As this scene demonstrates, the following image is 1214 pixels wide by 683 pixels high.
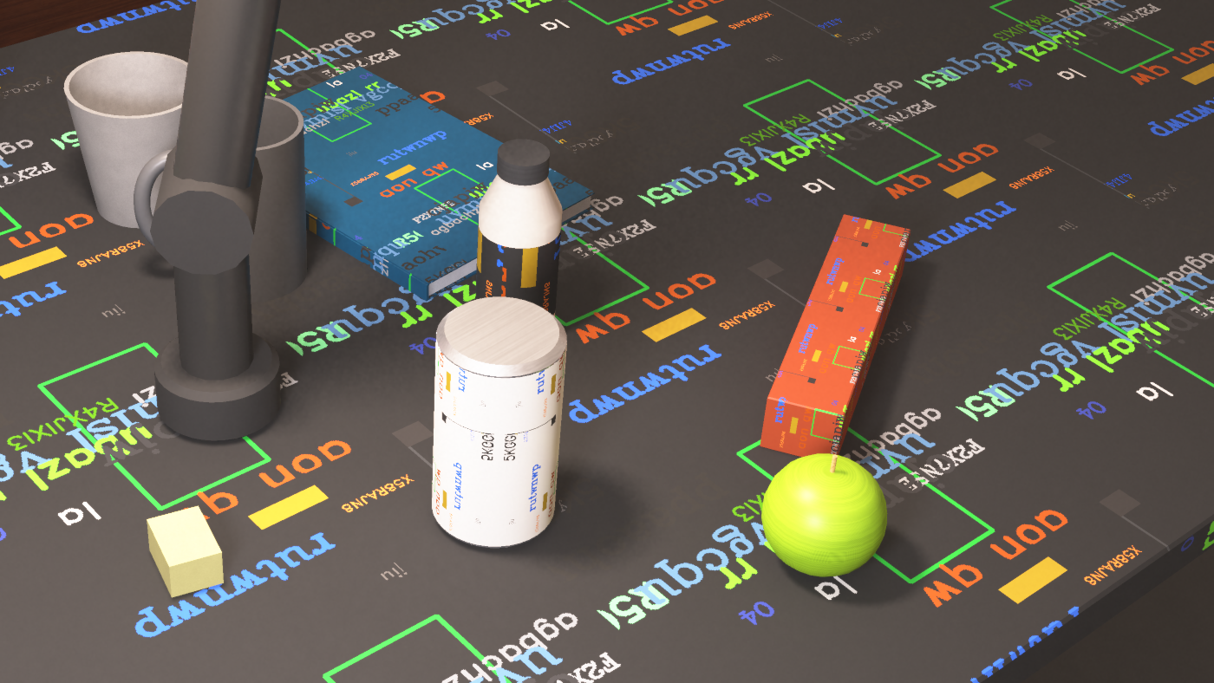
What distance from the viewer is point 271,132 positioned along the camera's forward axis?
1.193m

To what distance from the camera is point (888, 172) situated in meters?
1.371

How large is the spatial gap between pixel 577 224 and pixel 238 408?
1.001ft

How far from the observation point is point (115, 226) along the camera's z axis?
4.096 ft

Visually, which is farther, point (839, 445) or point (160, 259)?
point (160, 259)

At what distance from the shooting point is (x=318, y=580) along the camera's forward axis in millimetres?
1005

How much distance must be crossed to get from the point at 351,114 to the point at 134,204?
0.234m

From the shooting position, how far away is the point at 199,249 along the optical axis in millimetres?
1012

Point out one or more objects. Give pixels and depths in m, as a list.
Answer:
- can (497,420): 0.977 m
- cup (125,137): 1.196 m

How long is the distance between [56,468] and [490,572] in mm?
246

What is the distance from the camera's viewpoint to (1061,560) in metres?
1.058

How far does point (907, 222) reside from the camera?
4.333 ft

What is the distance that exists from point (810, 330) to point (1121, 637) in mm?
1022

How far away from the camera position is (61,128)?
133.8 cm

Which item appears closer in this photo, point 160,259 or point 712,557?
point 712,557

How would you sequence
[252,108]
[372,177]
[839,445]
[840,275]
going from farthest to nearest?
[372,177]
[840,275]
[839,445]
[252,108]

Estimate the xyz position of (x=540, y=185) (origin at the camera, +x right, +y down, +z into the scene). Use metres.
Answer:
(-0.038, -0.089, 1.123)

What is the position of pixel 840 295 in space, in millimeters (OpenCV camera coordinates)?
(141, -28, 1181)
